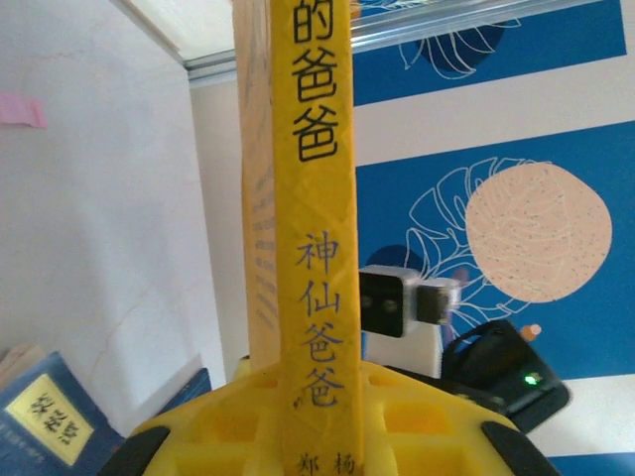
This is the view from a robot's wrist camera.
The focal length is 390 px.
Prompt: For this image, determine the depth of the surface at x=459, y=276.
Response: 679 millimetres

Prompt: For this image, determine the depth of the surface at x=511, y=363.
Response: 269 millimetres

Prompt: For this image, determine the depth of the surface at x=366, y=98.
Response: 711 millimetres

Prompt: For this image, determine the depth of the surface at x=165, y=386.
Response: 489 millimetres

Prompt: For this image, determine the depth of the surface at x=575, y=295.
Response: 650 millimetres

Prompt: For this image, determine the depth of the surface at x=101, y=77.
Response: 457 millimetres

